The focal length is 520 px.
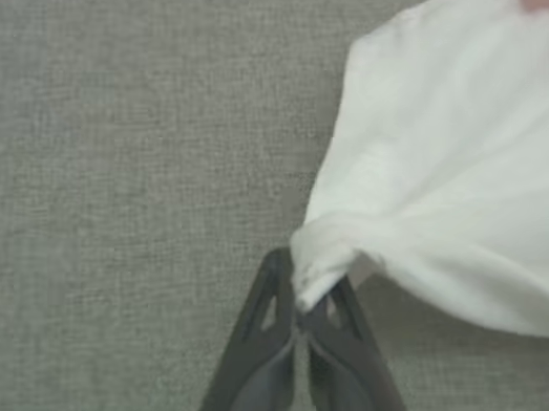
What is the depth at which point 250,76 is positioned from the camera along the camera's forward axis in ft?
0.51

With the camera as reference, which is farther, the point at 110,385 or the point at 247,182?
the point at 247,182

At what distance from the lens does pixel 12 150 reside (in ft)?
0.48

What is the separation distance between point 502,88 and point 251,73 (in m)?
0.07

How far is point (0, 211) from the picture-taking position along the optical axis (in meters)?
0.14

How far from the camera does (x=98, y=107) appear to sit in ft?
0.50

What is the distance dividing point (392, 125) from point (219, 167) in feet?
0.16

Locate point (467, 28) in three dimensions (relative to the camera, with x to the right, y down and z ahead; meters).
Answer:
(0.058, -0.053, 0.156)

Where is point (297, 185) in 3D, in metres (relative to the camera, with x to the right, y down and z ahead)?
(0.006, -0.006, 0.141)

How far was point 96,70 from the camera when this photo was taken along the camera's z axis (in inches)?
6.22

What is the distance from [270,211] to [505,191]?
2.36 inches

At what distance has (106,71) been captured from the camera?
0.16 metres

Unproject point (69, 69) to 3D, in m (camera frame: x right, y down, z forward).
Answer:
(-0.062, -0.041, 0.158)

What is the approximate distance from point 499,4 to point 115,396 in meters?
0.16

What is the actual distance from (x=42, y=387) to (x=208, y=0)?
0.414 ft

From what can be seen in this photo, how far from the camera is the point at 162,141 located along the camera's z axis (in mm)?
147

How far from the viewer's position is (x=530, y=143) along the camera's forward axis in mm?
136

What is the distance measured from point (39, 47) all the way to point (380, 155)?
0.11m

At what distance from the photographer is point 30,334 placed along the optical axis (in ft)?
0.41
